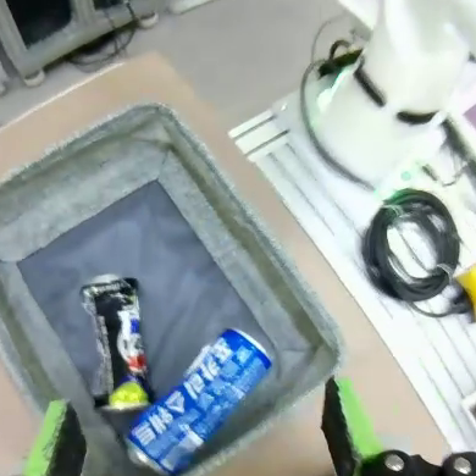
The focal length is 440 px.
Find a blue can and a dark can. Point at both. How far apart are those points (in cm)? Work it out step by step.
Blue can: at (176, 425), depth ≈ 32.9 cm
Dark can: at (120, 388), depth ≈ 33.8 cm
Difference across the image ≈ 5.1 cm
Depth difference = 33.8 − 32.9 = 0.9 cm
Distance = √(difference across the image² + depth difference²) = √(5.1² + 0.9²) = 5.2 cm
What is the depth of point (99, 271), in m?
0.41
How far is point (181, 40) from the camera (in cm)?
154.3
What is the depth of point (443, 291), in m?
0.54
